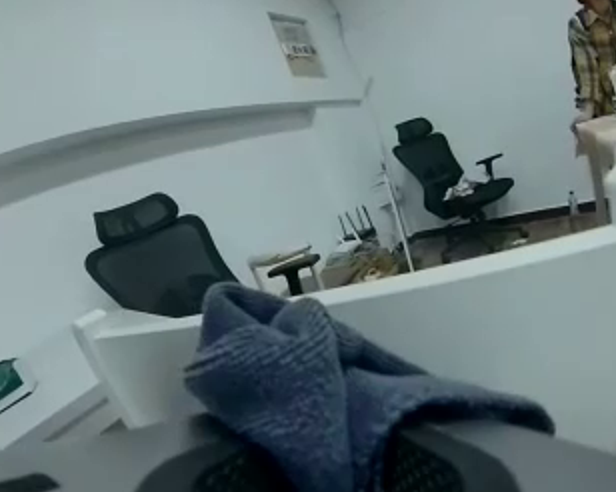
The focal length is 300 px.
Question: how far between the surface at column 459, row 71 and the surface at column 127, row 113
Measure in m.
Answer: 2.27 m

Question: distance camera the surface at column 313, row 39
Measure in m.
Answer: 2.24 m

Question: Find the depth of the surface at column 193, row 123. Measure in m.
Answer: 1.62 m

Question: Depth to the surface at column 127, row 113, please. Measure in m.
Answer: 1.23 m

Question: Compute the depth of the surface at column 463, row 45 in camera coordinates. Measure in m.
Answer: 1.91 m

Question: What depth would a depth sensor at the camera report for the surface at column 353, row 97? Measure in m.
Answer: 2.49 m

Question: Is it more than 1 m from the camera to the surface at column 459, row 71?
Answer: yep

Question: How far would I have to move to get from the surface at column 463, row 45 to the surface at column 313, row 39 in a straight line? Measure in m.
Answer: 1.20 m

